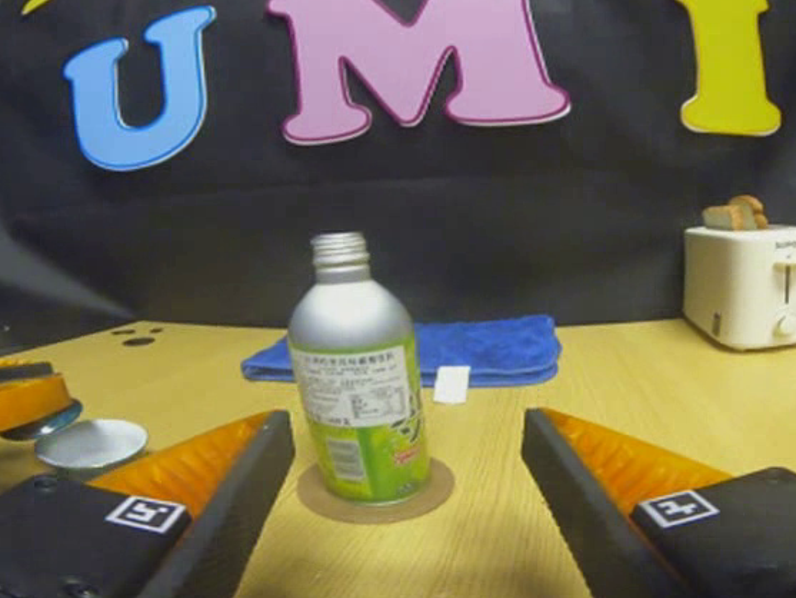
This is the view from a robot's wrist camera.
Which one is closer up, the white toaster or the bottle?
Out of the white toaster and the bottle, closest to the camera is the bottle.
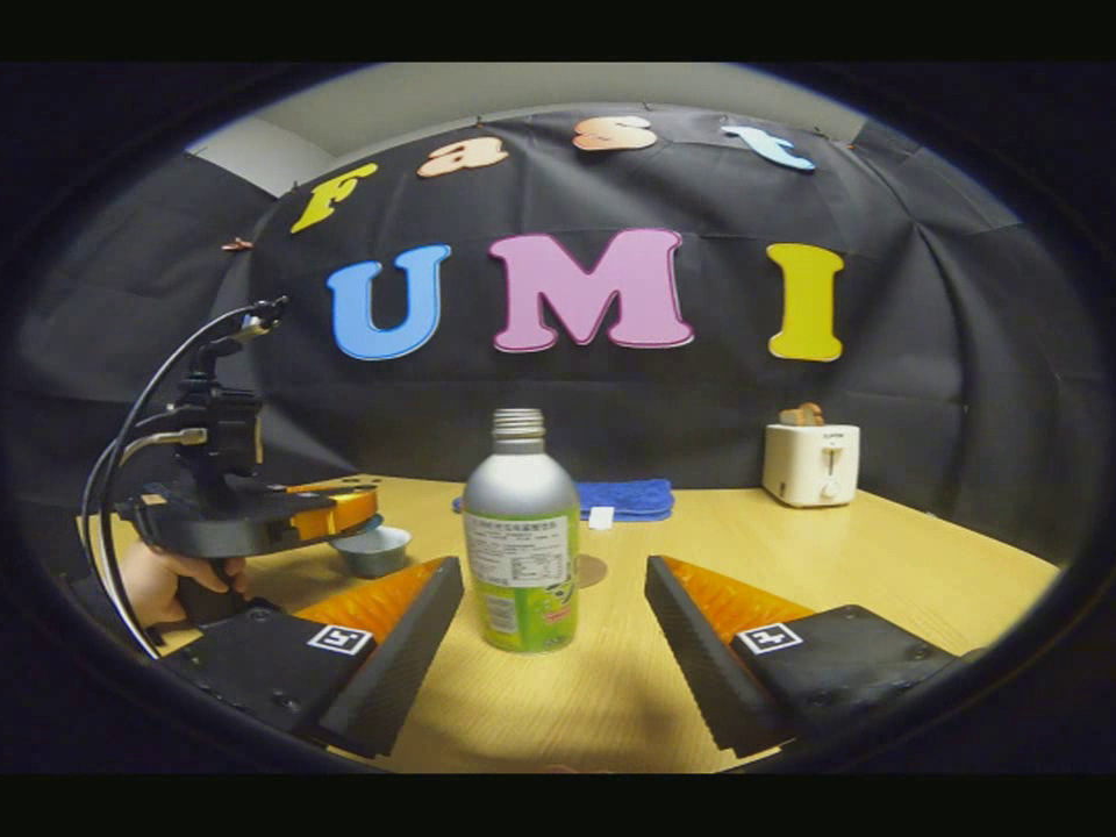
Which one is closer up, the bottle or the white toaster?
Out of the bottle and the white toaster, closest to the camera is the bottle.
